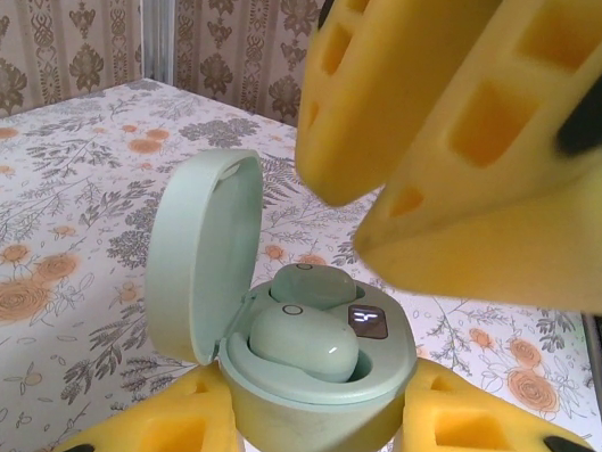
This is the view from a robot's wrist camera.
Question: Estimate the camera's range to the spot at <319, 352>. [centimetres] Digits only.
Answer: 7.9

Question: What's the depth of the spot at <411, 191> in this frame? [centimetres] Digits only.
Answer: 6.2

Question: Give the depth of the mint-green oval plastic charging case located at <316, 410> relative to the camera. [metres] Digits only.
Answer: 0.072

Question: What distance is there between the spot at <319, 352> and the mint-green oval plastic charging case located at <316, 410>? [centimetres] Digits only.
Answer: 1.0

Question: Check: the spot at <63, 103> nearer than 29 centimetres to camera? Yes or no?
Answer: No.

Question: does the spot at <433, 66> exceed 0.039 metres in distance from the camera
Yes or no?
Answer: Yes.

